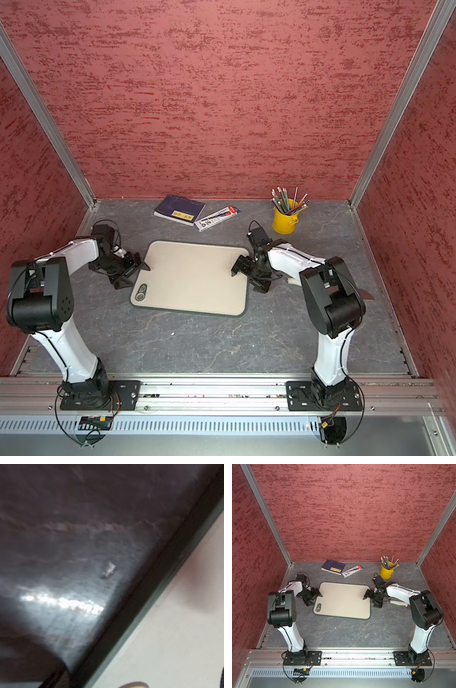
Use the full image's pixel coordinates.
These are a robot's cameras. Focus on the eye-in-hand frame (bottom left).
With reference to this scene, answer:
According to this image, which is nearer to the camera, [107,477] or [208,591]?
[107,477]

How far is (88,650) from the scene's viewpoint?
0.10 metres

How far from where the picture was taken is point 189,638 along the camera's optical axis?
0.382ft

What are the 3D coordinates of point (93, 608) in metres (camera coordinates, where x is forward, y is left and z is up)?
(0.091, 0.007, -0.013)

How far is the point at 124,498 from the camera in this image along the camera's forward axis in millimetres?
69

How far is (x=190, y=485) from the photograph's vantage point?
7.3 cm

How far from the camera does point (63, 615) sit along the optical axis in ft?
0.29

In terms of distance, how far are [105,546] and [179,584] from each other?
0.136 ft

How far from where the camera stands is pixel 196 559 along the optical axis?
0.09 m

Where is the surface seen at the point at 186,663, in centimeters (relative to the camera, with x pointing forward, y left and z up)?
(12.8, -5.1, -5.6)

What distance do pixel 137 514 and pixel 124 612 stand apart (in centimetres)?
4.4

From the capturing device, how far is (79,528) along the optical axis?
71 millimetres

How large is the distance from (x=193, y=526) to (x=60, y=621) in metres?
0.07

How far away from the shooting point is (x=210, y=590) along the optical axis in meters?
0.10

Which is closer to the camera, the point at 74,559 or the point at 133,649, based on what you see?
the point at 74,559

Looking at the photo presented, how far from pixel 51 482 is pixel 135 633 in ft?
0.23

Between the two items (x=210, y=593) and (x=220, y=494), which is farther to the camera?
(x=210, y=593)

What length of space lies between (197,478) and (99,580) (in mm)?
55

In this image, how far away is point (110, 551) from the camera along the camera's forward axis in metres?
0.08

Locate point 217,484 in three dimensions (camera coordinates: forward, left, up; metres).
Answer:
(0.074, -0.044, 0.036)

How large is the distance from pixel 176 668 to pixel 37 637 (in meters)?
0.09
